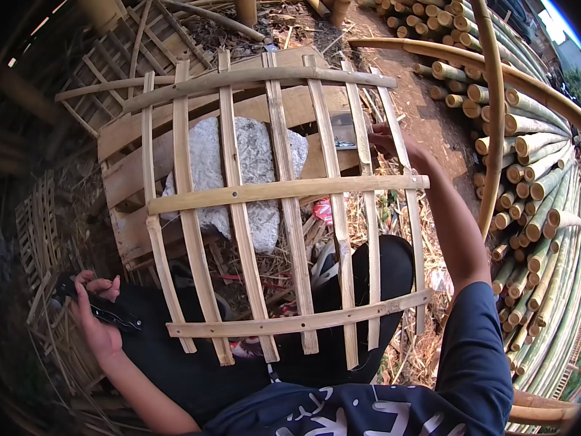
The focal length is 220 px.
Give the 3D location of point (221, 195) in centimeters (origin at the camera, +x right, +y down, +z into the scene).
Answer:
(-9.5, -3.0, 29.5)

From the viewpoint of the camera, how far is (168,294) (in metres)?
0.288

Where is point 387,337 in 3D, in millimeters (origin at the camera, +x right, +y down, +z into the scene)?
(183, 223, 349)

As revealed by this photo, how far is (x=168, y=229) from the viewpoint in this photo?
1.191ft

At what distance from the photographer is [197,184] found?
306mm

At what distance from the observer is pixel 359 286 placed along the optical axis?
321 mm

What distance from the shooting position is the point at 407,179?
335 millimetres

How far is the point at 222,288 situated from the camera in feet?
2.305

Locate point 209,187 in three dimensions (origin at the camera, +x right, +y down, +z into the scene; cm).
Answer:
(-11.8, -4.5, 30.8)

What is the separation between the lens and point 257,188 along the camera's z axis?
0.991 feet

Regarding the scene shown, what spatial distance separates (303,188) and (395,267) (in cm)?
20.4

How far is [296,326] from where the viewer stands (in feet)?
0.983

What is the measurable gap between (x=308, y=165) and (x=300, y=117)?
10.7 cm

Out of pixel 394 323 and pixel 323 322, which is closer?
pixel 323 322

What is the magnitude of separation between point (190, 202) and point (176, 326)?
0.629 ft

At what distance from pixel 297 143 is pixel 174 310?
32.1 cm

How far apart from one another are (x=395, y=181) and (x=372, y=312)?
21.1 cm

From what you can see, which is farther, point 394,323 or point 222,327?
point 394,323

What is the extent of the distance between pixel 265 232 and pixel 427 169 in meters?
0.302

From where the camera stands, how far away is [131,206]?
0.386 metres
